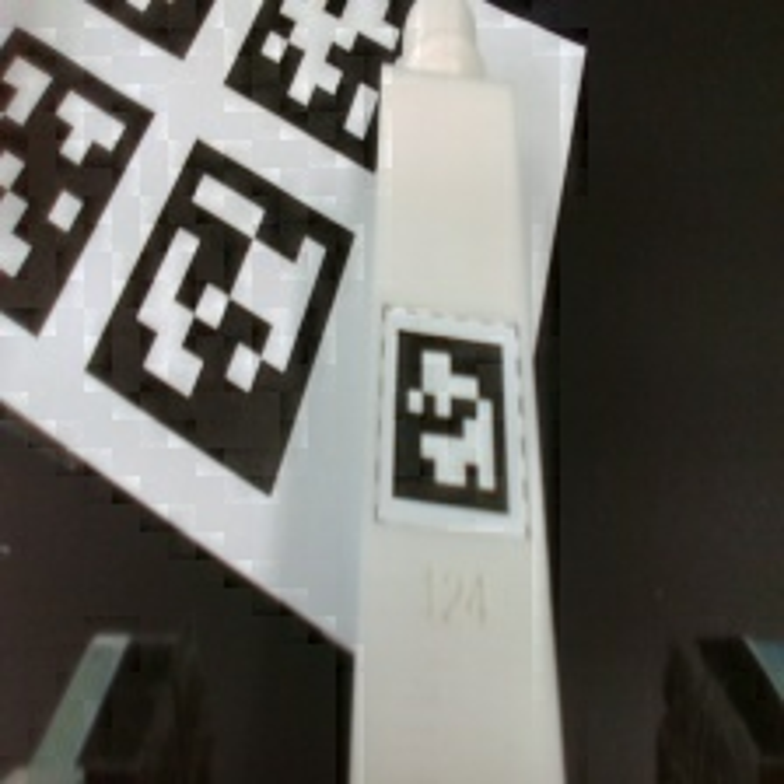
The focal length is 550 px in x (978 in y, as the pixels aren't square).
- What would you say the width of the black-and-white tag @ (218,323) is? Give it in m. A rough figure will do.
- 0.05 metres
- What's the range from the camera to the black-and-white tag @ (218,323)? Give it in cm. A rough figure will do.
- 14 centimetres
